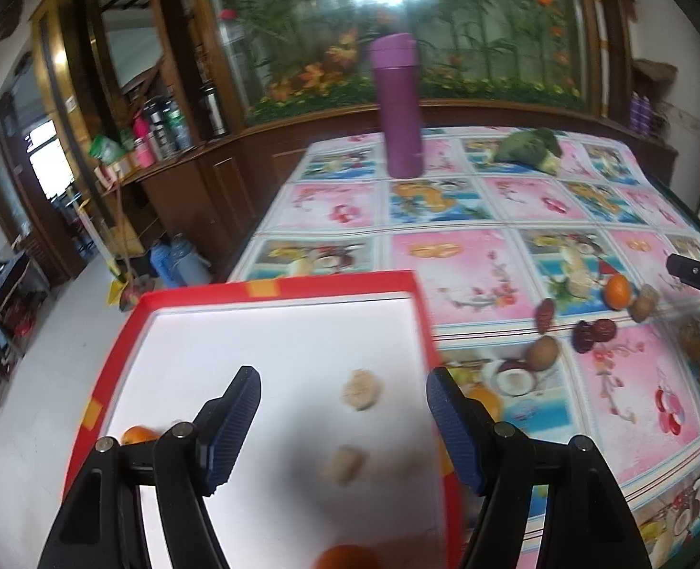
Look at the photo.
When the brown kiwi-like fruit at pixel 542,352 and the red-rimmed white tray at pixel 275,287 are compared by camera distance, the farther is the red-rimmed white tray.
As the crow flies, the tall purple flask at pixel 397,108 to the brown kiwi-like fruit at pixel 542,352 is 353 millimetres.
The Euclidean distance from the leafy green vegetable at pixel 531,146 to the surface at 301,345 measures 474 millimetres.
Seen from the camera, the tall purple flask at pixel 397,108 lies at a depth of 355 millimetres.
